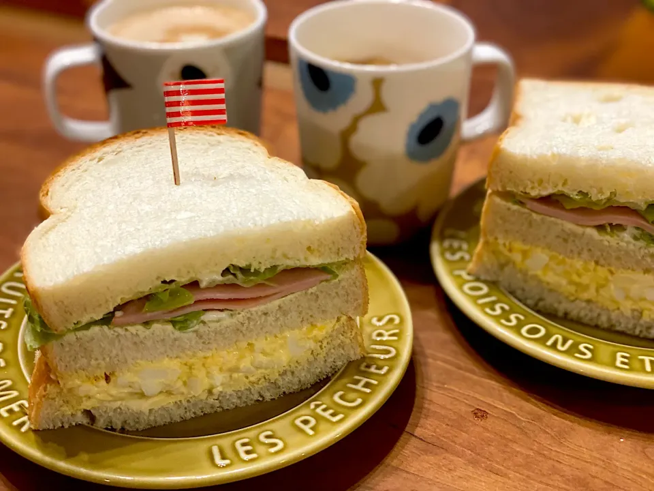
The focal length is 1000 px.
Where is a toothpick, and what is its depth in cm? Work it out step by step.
Pixel: (174, 154)
Opposite edges: (171, 127), (177, 185)
Apparent span = sqrt((177 - 171)^2 + (185 - 127)^2) = 58 px
Actual span: about 2.1 cm
Distance = focal length * actual span / apparent span = 1000 * 2.1 / 58 = 36.2 cm
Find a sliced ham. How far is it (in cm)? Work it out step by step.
Pixel: (225, 296)
Opposite edges: (113, 319), (330, 276)
Apparent span = sqrt((330 - 113)^2 + (319 - 276)^2) = 221 px
Actual span: about 7.8 cm
Distance = focal length * actual span / apparent span = 1000 * 7.8 / 221 = 35.3 cm
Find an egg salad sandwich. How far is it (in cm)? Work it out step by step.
Pixel: (187, 281)
Opposite edges: (26, 322), (364, 238)
Apparent span = sqrt((364 - 26)^2 + (322 - 238)^2) = 348 px
Actual span: about 12.4 cm
Distance = focal length * actual span / apparent span = 1000 * 12.4 / 348 = 35.6 cm
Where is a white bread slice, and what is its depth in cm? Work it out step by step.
Pixel: (176, 221)
Opposite edges: (24, 246), (351, 200)
Apparent span = sqrt((351 - 24)^2 + (246 - 200)^2) = 330 px
Actual span: about 11.8 cm
Distance = focal length * actual span / apparent span = 1000 * 11.8 / 330 = 35.8 cm
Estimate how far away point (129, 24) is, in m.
0.472
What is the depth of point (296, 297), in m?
0.363
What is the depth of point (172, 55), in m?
0.429
